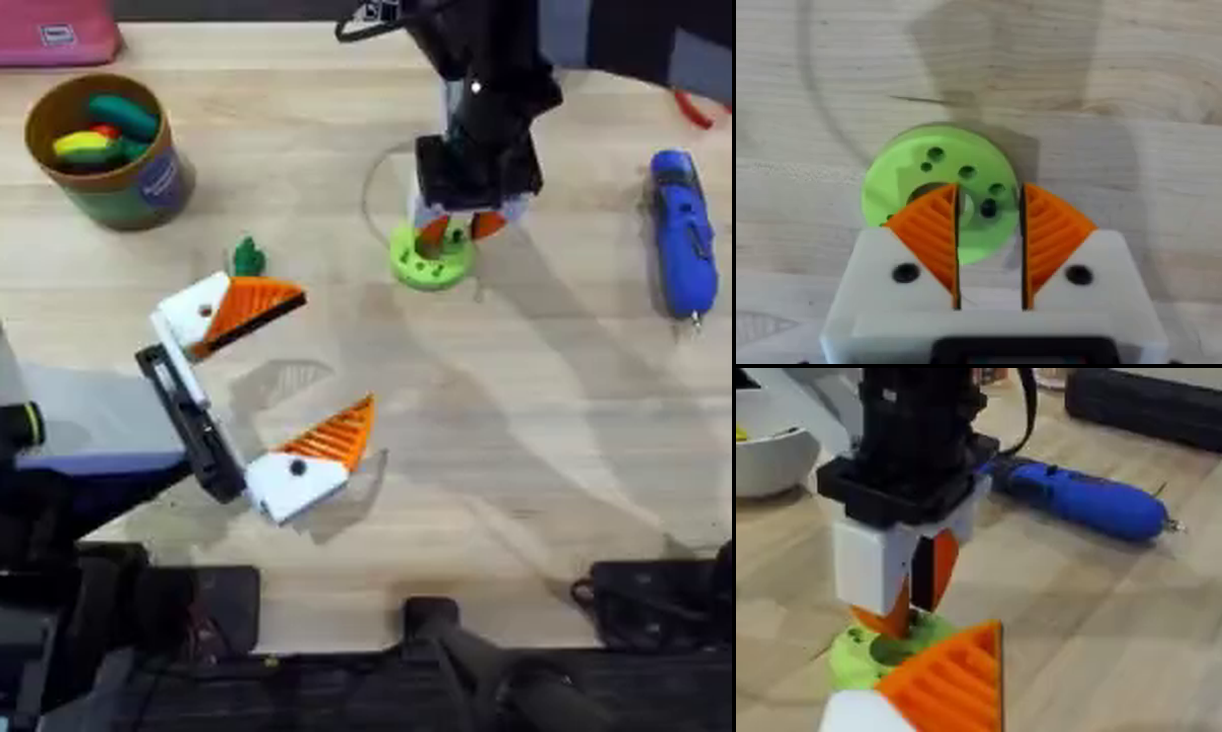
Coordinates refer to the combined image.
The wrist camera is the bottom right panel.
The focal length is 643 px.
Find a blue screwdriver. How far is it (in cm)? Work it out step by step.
Location: (1081, 495)
Endpoints: (1071, 522), (1086, 475)
Apparent size = √((1086 − 1071)² + (522 − 475)²) = 49 px
Real size ≈ 4.5 cm
Distance = focal length × real size ÷ apparent size = 643 × 4.5 ÷ 49 = 59.1 cm
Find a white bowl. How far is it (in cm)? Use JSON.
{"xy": [738, 445], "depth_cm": 55.0}
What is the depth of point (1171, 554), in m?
0.57
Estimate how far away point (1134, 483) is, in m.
0.69
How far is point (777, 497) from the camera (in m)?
0.63
